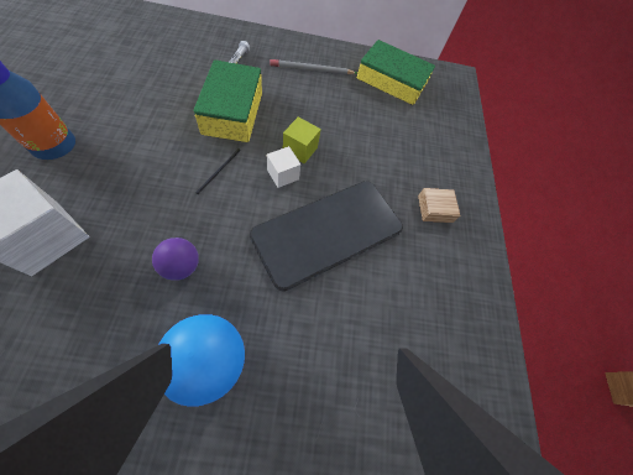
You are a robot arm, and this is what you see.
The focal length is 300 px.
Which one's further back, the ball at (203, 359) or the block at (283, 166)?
block
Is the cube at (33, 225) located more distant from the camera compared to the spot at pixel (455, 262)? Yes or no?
No
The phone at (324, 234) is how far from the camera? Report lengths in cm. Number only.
32.8
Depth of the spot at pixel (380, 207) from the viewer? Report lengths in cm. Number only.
35.2
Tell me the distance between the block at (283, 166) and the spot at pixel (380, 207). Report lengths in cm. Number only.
12.0
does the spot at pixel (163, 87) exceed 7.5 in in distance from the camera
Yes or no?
Yes
